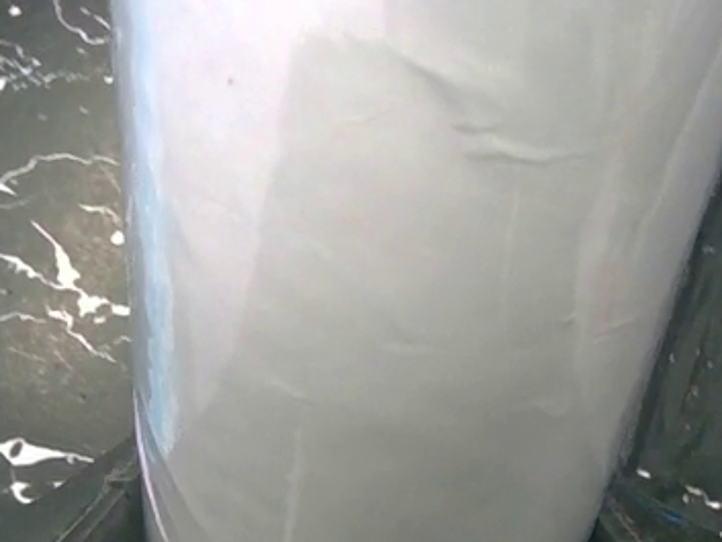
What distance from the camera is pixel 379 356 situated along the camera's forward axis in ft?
0.245

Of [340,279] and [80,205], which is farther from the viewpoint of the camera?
[80,205]

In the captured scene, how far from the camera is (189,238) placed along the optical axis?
3.04 inches

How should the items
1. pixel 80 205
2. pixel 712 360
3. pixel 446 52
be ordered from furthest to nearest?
pixel 80 205, pixel 712 360, pixel 446 52

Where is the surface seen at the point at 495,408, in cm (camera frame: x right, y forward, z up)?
(1.2, 7.8, -1.2)

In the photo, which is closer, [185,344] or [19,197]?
[185,344]

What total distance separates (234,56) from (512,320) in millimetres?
30

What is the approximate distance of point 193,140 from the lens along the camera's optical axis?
7.3cm

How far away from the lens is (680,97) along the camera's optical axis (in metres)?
0.070

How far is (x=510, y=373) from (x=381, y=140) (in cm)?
2.3

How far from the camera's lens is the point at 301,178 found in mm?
70

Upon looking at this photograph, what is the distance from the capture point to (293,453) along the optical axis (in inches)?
3.16

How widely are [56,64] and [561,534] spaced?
1.235 ft

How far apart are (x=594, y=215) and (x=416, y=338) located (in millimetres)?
17

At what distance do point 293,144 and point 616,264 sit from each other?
2.9cm

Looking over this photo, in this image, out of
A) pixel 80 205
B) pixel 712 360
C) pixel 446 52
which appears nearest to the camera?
pixel 446 52

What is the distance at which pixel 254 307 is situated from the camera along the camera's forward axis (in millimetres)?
75

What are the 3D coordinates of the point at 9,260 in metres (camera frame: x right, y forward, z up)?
(-0.151, 0.383, 0.004)

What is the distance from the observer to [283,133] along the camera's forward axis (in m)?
0.069

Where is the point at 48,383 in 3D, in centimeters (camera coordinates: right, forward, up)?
(-12.9, 36.5, -4.7)

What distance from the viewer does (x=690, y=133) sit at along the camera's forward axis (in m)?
0.073

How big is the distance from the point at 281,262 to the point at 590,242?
0.025 metres

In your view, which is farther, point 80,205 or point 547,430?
point 80,205
